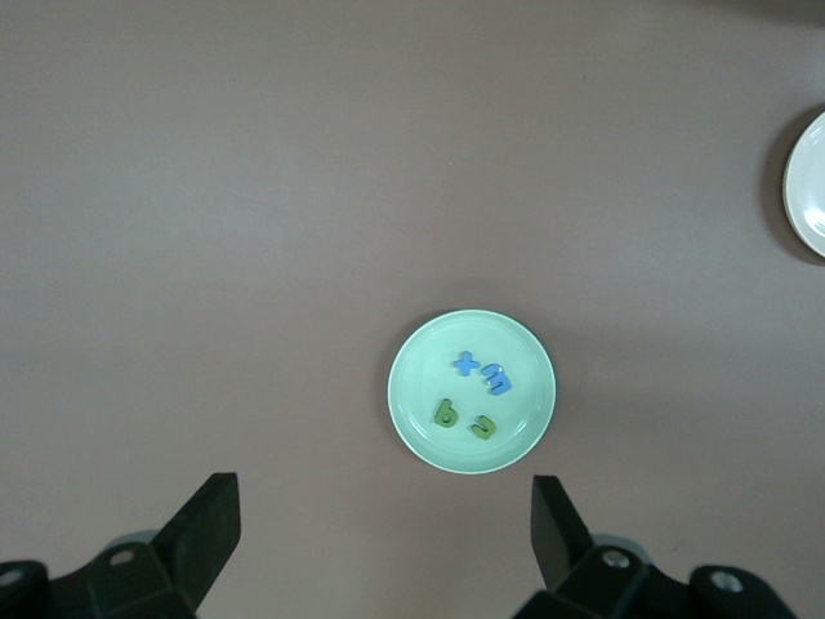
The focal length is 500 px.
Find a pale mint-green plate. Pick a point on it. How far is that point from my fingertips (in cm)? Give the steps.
Where the fingertips would meet: at (385, 504), depth: about 16.4 cm
Pale mint-green plate: at (426, 379), depth: about 61.4 cm
Ahead = object depth - fingertip depth = 61.4 - 16.4 = 45.0 cm
Right of the fingertips: about 2.2 cm
Down from the fingertips: about 1.7 cm
Distance = sqrt(ahead^2 + right^2 + down^2) = sqrt(45.0^2 + 2.2^2 + 1.7^2) = 45.1 cm
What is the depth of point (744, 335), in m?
0.627
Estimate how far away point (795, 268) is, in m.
0.620
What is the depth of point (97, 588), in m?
0.095
